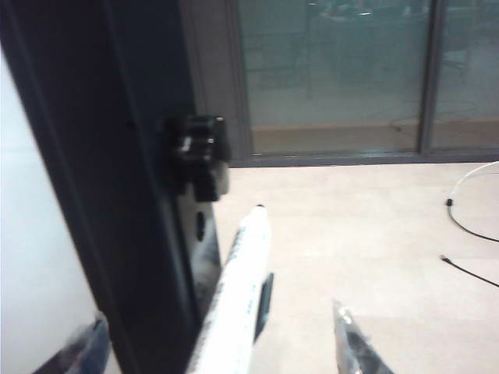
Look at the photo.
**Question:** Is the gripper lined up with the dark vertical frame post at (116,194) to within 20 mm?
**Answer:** no

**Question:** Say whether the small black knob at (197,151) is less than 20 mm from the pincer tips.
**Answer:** no

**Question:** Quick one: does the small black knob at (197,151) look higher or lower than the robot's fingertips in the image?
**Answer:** higher

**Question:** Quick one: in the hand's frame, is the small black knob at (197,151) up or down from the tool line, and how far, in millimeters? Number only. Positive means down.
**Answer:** -44

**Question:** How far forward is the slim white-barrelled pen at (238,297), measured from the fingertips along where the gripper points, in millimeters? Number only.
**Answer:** 13

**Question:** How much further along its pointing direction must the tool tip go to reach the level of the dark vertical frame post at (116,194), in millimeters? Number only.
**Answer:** 5

